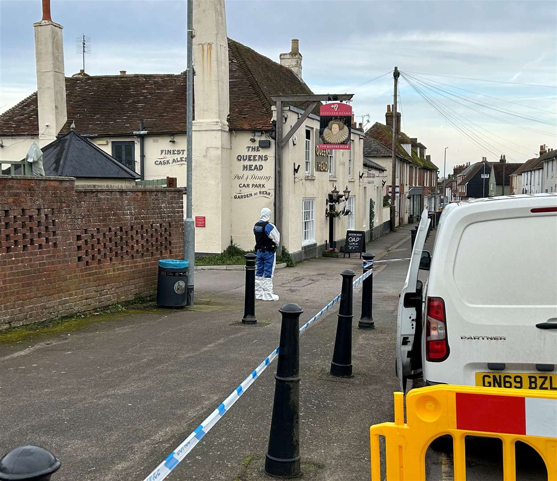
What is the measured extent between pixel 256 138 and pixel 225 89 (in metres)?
1.84

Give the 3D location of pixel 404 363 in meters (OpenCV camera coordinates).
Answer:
(1.14, 1.12, 5.49)

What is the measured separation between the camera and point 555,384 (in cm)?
416

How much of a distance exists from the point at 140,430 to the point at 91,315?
541 centimetres

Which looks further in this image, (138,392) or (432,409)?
(138,392)

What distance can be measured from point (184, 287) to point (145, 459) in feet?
22.3

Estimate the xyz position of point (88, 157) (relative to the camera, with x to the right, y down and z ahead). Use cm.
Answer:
(-445, -193, 1412)

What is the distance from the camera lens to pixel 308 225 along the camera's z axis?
22.8 metres

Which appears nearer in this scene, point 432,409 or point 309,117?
point 432,409

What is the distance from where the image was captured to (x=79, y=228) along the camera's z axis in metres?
9.92

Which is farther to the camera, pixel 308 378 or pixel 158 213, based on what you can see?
pixel 158 213

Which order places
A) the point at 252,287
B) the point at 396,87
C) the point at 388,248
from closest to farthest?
the point at 252,287 → the point at 388,248 → the point at 396,87

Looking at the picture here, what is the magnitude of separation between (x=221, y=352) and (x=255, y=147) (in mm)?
12857

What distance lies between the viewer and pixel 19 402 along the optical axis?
5.70 meters

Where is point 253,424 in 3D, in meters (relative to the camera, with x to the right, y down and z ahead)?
(-0.22, 1.59, 5.22)

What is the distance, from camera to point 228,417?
17.7 ft

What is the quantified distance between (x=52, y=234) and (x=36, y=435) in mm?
5011

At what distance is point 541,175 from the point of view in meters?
62.3

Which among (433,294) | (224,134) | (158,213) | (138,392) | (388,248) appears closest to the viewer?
(433,294)

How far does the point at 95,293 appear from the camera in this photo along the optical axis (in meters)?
10.3

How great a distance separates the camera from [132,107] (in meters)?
22.4

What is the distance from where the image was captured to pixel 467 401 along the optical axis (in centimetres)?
291

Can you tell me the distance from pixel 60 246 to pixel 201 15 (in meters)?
11.7
